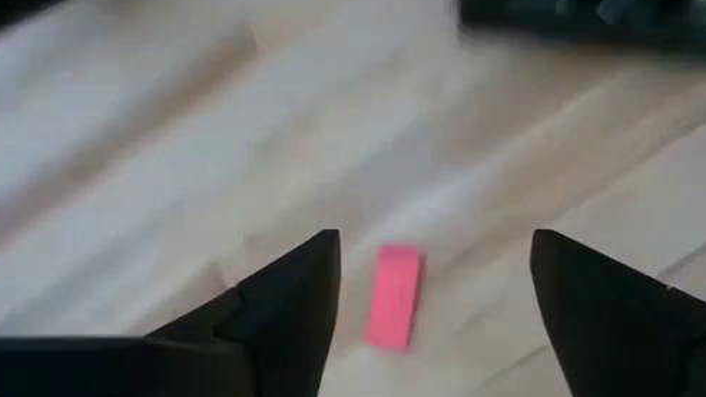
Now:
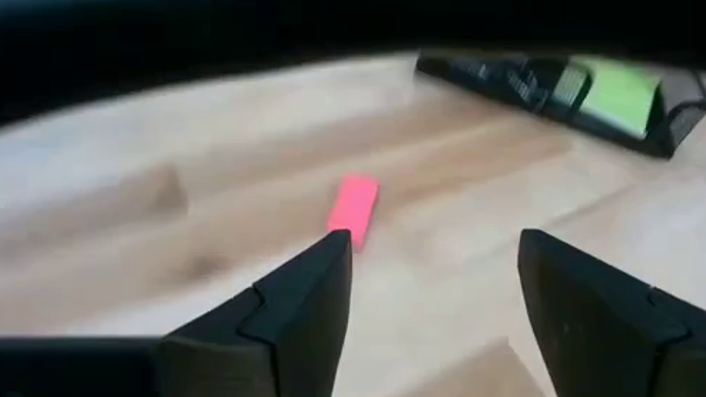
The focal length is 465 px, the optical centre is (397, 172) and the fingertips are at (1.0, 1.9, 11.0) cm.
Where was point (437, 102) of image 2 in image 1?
[504, 74]
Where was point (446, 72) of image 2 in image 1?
[505, 17]
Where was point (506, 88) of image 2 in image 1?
[605, 23]
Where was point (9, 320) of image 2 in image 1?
out of view
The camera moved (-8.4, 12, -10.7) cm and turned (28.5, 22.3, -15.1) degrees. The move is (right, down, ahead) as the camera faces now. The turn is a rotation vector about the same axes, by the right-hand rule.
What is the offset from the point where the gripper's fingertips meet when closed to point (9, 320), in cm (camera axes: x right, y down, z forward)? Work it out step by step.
Match in image 1: out of view, so can't triangulate
Depth ≈ 19.3 cm
Right of the camera ≈ -16.3 cm
Down from the camera ≈ 6.2 cm
Offset = (right, down, depth) − fingertips = (-16.3, 6.2, 19.3) − (1.0, 1.9, 11.0) = (-17.3, 4.3, 8.3) cm
Between the fingers? no
